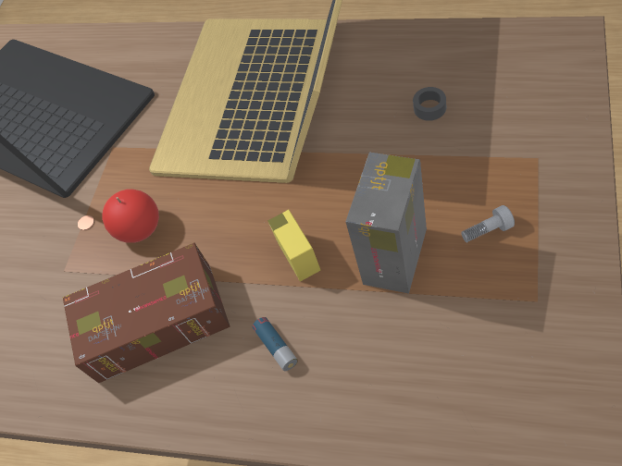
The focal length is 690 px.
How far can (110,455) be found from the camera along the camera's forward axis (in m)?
1.721

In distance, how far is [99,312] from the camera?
841 millimetres

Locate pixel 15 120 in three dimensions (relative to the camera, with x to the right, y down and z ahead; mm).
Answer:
(-464, -177, 1118)

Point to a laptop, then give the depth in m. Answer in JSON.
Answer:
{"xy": [246, 100], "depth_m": 1.049}

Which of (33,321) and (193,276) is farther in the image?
(33,321)

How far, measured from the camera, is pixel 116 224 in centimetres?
91.3

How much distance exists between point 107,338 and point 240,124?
0.374m

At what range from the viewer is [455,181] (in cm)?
91.6

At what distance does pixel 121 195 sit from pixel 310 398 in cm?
36.8

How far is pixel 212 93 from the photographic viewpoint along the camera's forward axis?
1.069m

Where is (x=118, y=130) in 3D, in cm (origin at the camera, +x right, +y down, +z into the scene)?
(-29.0, -15.5, 106.7)

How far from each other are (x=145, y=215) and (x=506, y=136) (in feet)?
1.637

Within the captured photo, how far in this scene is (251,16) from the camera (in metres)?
2.478

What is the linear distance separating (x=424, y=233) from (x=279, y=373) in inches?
9.91

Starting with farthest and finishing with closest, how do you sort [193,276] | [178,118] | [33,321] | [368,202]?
[178,118], [33,321], [193,276], [368,202]

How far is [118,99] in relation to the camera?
3.614 ft

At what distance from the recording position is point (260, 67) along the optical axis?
1080 mm

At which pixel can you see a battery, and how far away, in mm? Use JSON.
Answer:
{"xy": [275, 344], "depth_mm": 820}

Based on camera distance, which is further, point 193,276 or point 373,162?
point 193,276
